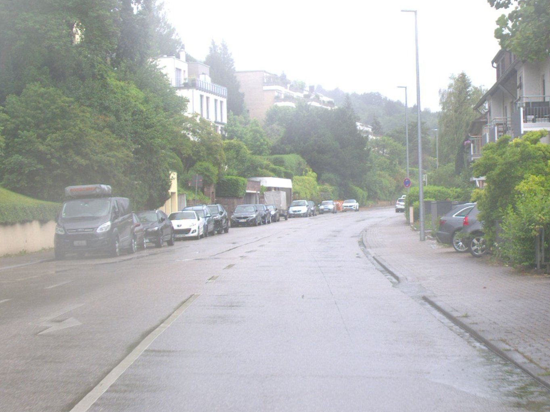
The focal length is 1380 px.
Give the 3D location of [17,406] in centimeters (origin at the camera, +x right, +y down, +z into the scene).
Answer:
(-193, 150, 1040)

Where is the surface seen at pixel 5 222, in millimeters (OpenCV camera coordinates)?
(-8523, 521, 43925)

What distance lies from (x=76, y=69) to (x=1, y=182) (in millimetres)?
18557

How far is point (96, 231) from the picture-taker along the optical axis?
43204mm

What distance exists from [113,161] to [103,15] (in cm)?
811

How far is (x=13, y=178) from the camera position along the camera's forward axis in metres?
56.3

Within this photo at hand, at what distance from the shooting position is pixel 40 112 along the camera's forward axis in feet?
181

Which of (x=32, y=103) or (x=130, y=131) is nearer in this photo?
(x=32, y=103)

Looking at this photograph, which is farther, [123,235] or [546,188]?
[123,235]

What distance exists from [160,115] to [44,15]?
13268 millimetres

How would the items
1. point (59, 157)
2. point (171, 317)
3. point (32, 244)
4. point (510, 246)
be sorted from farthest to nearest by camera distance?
point (59, 157) → point (32, 244) → point (510, 246) → point (171, 317)

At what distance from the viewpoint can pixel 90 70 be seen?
66810mm

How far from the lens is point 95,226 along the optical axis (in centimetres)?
4331

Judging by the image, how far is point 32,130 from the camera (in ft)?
181

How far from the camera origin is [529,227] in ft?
89.1

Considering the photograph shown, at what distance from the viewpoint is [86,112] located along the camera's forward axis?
5593cm

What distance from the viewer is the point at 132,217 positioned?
43.3m

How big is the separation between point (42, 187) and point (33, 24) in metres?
7.49

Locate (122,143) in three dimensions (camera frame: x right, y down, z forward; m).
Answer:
(-6.26, -2.54, 56.83)

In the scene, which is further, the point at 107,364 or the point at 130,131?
the point at 130,131

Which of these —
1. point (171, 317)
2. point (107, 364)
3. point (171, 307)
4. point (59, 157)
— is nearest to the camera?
point (107, 364)

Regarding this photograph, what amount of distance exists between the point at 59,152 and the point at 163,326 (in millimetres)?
38696

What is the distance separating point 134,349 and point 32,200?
3449 centimetres
